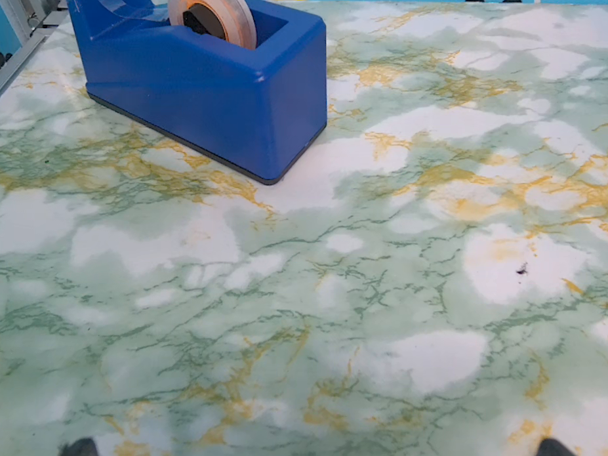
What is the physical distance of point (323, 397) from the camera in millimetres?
180

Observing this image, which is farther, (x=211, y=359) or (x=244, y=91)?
(x=244, y=91)

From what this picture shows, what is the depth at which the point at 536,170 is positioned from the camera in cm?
25.5

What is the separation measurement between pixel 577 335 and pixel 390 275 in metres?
0.083

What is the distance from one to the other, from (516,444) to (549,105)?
0.711 ft

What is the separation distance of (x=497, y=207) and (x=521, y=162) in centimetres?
4.1

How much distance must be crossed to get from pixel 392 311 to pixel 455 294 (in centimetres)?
3.1

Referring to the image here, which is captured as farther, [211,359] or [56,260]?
[56,260]

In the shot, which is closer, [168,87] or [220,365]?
[220,365]

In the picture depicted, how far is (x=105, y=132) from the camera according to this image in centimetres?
29.9

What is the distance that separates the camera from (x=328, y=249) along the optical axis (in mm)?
226

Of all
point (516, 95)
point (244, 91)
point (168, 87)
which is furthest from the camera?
point (516, 95)

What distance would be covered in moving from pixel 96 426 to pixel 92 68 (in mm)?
220

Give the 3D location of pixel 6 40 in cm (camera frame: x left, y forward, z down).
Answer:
(26.8, 39.3, -15.9)

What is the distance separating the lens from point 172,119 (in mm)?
271

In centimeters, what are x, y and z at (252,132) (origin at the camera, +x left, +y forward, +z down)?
(2.7, 23.6, -4.9)

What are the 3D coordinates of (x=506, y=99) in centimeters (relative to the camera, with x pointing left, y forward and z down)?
(-14.0, 30.1, -8.3)

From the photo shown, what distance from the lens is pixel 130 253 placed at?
0.753ft

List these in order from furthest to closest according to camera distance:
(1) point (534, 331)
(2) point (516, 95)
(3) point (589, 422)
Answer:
(2) point (516, 95)
(1) point (534, 331)
(3) point (589, 422)

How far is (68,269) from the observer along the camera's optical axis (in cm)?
22.6

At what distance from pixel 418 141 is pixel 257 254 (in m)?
0.124

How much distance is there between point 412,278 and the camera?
21.4 centimetres

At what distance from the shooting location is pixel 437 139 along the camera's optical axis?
27.6cm
